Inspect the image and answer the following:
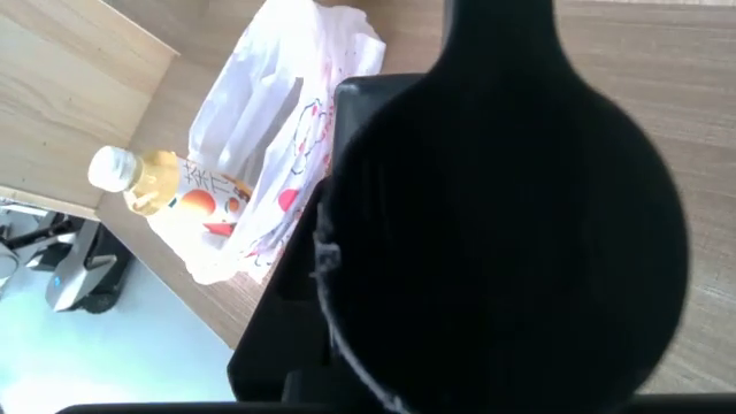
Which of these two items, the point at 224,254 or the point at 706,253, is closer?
the point at 706,253

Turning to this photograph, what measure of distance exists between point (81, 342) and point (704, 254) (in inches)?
91.66

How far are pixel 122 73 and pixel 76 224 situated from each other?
1.476 m

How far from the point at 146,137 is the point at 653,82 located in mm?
726

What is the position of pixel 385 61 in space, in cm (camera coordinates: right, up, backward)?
(2.1, 17.3, -45.5)

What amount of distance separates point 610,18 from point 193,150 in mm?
504

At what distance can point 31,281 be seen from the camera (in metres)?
2.225

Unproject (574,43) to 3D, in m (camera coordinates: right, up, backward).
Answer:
(0.192, 0.151, -0.349)

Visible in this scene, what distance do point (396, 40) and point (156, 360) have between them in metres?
1.623

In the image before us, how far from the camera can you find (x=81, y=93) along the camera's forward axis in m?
0.609

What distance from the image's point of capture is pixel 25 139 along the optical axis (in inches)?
22.75

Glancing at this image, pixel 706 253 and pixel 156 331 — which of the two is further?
pixel 156 331

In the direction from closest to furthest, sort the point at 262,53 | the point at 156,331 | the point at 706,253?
the point at 706,253
the point at 262,53
the point at 156,331

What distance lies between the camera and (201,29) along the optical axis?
68.5cm

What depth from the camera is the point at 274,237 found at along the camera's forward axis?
0.405 metres

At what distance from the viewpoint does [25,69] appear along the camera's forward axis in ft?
1.808

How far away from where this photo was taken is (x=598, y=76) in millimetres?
330

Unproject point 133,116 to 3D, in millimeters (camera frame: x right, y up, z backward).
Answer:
(-426, 159, -678)

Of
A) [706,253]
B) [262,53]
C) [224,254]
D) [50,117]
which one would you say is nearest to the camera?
[706,253]

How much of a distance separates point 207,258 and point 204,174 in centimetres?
9.1

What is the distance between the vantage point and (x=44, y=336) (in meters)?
1.967

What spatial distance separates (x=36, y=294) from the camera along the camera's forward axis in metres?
2.144

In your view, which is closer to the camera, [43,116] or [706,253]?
[706,253]
